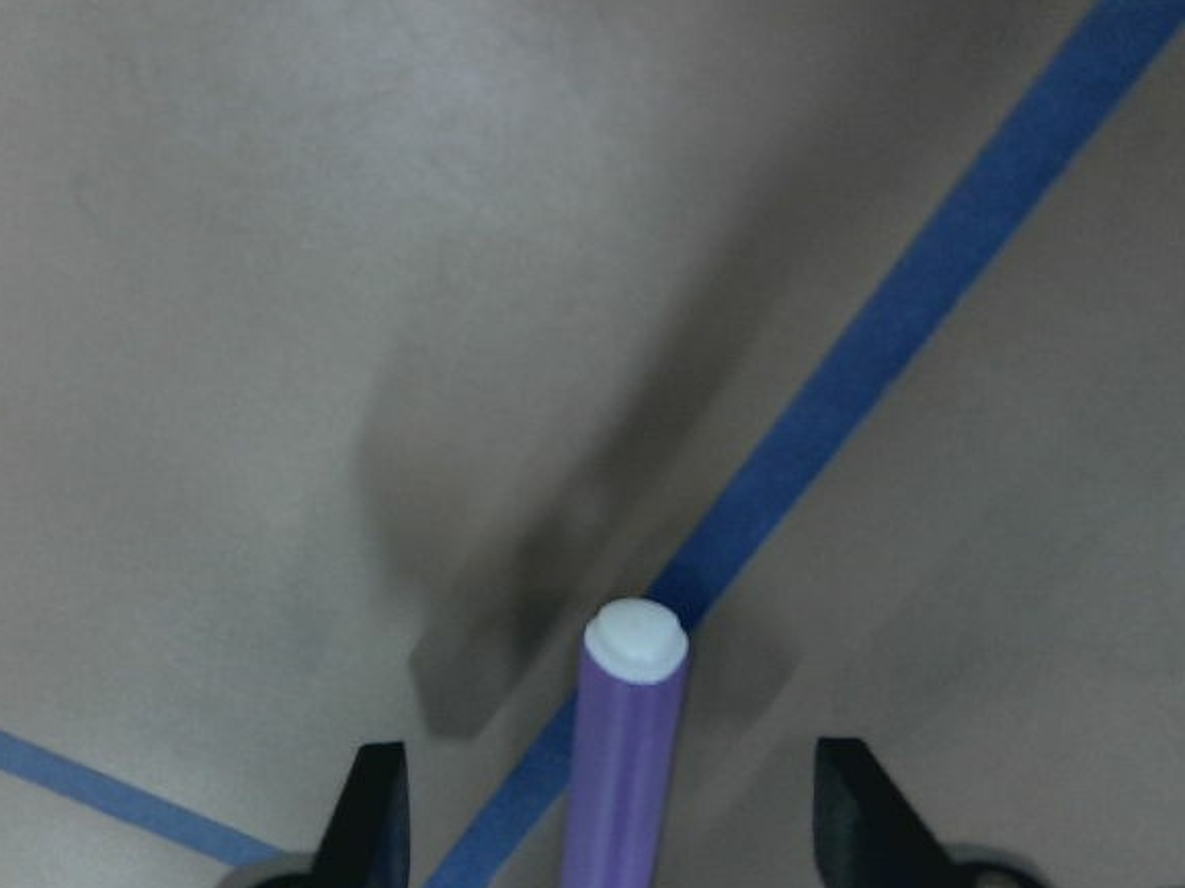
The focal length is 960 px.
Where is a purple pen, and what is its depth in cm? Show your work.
Position in the image: (636, 644)
Edges: (573, 762), (669, 771)
Size in pixels = √((669 − 573)² + (771 − 762)²) = 96 px
Real size ≈ 1.5 cm
Distance from the camera = focal length × real size / size in pixels = 960 × 1.5 / 96 = 15.0 cm
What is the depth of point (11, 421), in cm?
14.6
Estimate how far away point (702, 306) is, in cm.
12.8
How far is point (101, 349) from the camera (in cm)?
13.8
